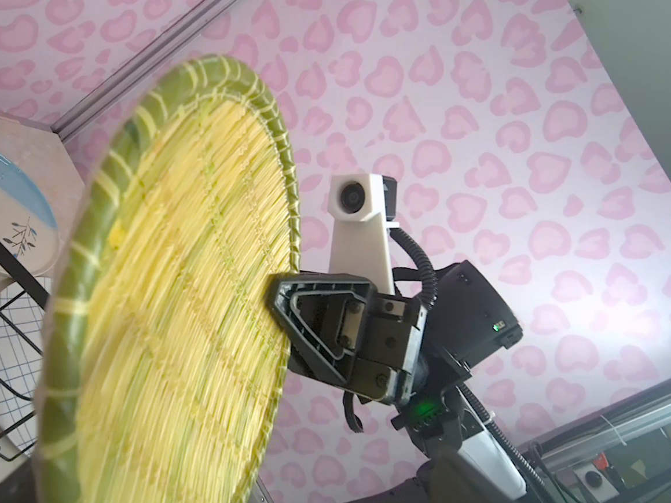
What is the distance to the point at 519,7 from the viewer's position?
79.3cm

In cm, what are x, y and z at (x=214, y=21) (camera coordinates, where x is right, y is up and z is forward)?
(-24.6, 43.8, 74.9)

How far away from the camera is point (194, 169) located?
0.397ft

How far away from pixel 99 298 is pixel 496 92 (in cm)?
85.5

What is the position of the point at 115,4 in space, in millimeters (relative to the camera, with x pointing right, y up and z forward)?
(-360, 383, 571)

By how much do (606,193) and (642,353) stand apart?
28.3cm

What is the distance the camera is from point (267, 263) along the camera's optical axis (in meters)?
0.20

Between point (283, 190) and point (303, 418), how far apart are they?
74.8 cm

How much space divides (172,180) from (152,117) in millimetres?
28

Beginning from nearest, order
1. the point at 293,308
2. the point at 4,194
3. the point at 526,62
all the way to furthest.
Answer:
the point at 293,308
the point at 4,194
the point at 526,62

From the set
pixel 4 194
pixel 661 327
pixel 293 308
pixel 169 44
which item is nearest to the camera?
pixel 293 308

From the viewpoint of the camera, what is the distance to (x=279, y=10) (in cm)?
75.9

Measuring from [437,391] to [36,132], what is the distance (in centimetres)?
77.0

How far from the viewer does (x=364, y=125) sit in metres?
0.80

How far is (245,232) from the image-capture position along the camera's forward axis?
0.17 metres

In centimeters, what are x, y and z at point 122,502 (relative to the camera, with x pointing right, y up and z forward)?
(-5.7, -6.4, 9.5)

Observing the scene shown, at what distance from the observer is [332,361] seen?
244mm

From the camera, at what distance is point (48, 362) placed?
0.197 feet

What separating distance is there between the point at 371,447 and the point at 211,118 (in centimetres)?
85.8

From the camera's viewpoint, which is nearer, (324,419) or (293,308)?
(293,308)

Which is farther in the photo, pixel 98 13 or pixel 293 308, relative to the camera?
pixel 98 13

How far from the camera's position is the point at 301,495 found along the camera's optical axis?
0.86 metres

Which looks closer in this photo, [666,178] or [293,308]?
[293,308]
